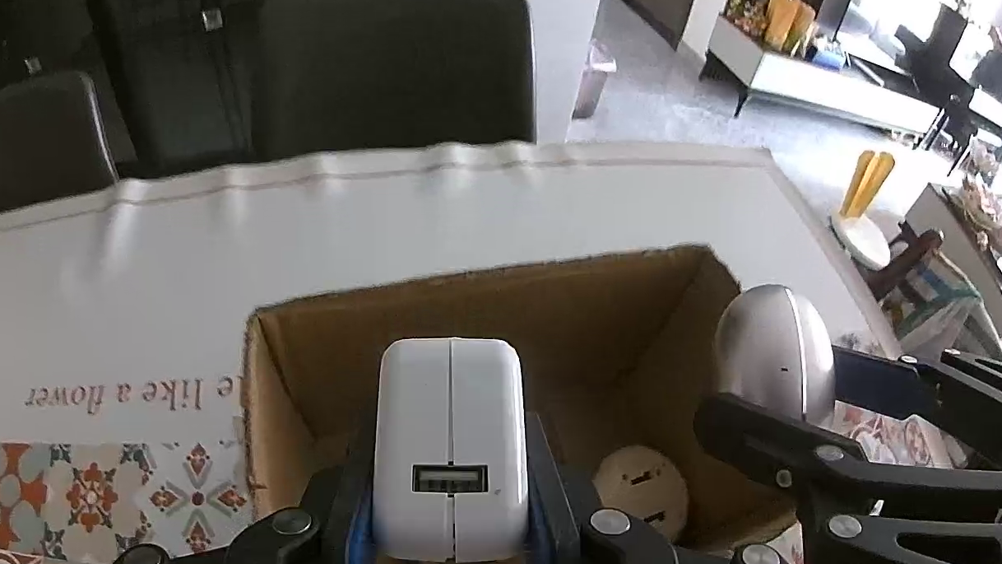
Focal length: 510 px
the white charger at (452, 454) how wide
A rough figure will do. around 3 centimeters
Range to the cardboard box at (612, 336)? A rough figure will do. around 29 centimeters
